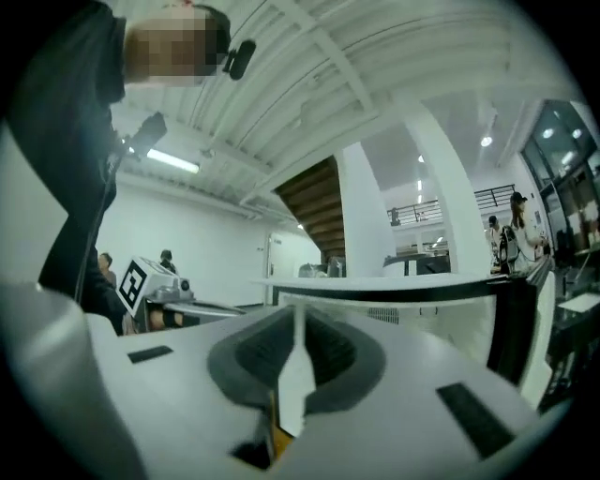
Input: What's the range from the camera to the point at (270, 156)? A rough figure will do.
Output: 191 centimeters
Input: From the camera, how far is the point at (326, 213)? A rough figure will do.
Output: 257 centimeters
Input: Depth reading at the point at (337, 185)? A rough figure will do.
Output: 213 centimeters
